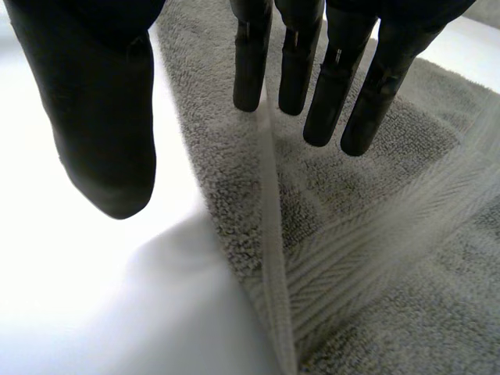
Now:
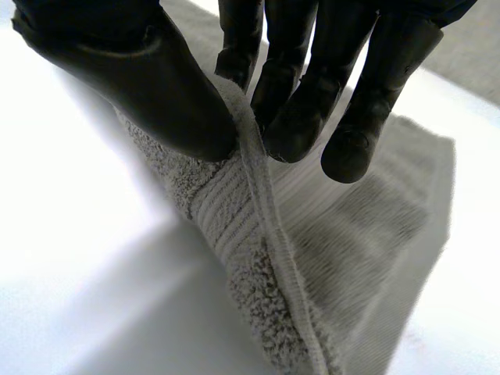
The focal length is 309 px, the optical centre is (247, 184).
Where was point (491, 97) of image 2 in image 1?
out of view
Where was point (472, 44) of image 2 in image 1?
out of view
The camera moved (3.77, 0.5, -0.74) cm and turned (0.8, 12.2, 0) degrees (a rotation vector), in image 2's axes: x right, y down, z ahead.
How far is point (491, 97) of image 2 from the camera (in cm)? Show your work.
Match in image 1: out of view, so can't triangulate
Depth by eye: about 60.6 cm
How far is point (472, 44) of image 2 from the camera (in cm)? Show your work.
Match in image 1: out of view, so can't triangulate
Depth by eye: about 59.0 cm
